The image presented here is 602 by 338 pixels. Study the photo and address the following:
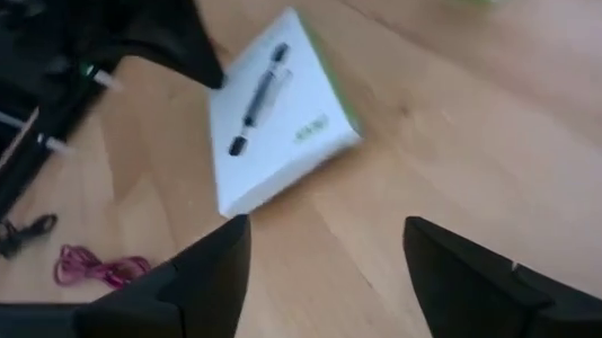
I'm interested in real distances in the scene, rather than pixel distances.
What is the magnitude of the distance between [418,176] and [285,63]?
106mm

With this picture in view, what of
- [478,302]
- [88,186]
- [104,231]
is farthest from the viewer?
[88,186]

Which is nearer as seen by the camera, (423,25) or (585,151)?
(585,151)

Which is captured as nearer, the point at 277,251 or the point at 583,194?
the point at 583,194

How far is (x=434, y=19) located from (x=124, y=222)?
0.838 ft

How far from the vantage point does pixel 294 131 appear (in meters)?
0.19

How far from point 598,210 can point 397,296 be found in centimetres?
7.3

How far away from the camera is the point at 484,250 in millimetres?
83

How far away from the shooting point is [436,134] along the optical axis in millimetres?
161

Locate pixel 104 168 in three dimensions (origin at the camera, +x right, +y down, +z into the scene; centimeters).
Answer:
(-18.6, -0.1, 33.7)

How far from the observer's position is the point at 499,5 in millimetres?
167

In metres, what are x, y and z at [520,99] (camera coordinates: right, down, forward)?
(0.086, -0.027, 0.146)

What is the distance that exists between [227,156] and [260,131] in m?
0.03

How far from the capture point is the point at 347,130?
0.564 feet

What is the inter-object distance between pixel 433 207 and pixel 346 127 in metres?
0.05

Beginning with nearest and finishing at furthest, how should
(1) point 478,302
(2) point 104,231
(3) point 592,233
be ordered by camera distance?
1. (1) point 478,302
2. (3) point 592,233
3. (2) point 104,231

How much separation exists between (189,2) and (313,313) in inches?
7.98

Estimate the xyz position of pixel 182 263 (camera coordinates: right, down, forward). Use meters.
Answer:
(-0.025, 0.020, 0.074)

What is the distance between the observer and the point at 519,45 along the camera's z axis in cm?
15.5

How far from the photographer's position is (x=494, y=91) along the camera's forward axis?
0.502 ft

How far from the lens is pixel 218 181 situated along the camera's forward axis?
212 mm

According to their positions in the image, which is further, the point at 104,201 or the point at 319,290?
the point at 104,201

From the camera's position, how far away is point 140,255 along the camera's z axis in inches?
9.99
